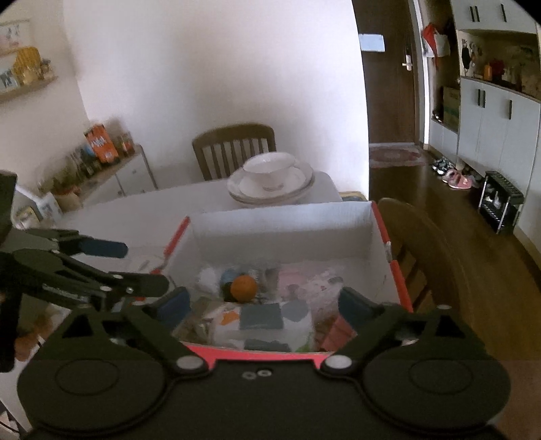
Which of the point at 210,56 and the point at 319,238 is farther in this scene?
the point at 210,56

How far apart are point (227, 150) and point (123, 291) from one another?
1.25 metres

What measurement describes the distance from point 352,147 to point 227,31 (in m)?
0.90

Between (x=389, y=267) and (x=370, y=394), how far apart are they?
0.22 meters

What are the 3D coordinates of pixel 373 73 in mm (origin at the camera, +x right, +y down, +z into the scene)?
(1177, -1731, 2208)

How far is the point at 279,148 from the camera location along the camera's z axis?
1.31 meters

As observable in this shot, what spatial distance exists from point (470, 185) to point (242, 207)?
2.22m

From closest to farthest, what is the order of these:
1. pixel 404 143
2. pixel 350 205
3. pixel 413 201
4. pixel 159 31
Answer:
1. pixel 350 205
2. pixel 159 31
3. pixel 413 201
4. pixel 404 143

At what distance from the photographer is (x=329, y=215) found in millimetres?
343

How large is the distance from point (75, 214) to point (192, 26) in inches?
41.07

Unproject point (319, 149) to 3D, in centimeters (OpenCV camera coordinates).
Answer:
(28.3, -43.9, 129.1)

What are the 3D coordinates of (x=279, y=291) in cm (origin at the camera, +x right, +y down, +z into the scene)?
(1.9, 8.6, 35.1)

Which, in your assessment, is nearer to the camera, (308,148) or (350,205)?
(350,205)

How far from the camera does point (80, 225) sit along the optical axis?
0.72 metres

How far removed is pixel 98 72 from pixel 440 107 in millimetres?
3086

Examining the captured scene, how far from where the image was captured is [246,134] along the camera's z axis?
119.2 centimetres

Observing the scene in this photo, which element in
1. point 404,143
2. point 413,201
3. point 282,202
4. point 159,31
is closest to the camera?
point 282,202

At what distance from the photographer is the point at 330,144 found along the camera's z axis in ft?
4.15

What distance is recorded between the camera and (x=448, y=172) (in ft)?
6.14

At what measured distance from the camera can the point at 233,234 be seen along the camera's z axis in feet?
1.27

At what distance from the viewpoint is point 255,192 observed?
1.848 ft

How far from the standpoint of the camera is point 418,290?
40.6 cm

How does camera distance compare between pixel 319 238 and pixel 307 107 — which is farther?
pixel 307 107
